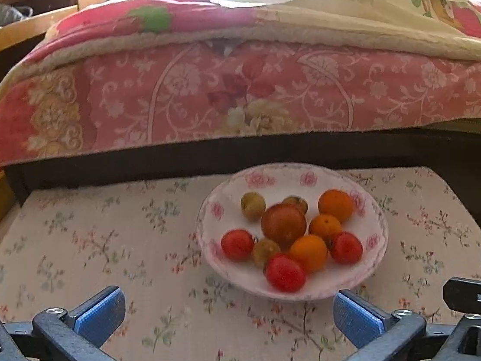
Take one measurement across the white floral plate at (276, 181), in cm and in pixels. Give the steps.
Actual size ~ 17.7 cm
Edges: (196, 232), (387, 232)
Apparent size = 387 - 196 = 191 px
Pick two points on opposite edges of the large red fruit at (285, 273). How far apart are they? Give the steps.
Actual size ~ 3.4 cm
Edges: (268, 263), (303, 285)
Apparent size = sqrt((303 - 268)**2 + (285 - 263)**2) = 41 px
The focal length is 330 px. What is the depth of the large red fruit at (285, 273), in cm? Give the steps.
Distance from the camera = focal length * actual size / apparent size = 330 * 3.4 / 41 = 27.4 cm
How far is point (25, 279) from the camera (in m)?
0.289
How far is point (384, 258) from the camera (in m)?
0.295
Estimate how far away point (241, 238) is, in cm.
28.5
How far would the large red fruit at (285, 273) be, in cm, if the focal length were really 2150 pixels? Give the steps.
Distance from the camera = focal length * actual size / apparent size = 2150 * 3.4 / 41 = 178.3 cm
